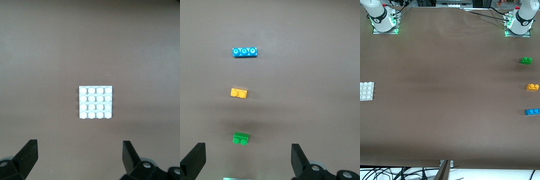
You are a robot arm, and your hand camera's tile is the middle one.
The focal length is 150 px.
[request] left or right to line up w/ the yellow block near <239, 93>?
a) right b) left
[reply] b) left
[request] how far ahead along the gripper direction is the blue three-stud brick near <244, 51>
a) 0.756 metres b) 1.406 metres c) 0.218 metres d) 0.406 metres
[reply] d) 0.406 metres
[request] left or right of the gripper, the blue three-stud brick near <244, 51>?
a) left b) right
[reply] a) left
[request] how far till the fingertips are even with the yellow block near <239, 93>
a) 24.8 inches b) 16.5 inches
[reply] b) 16.5 inches
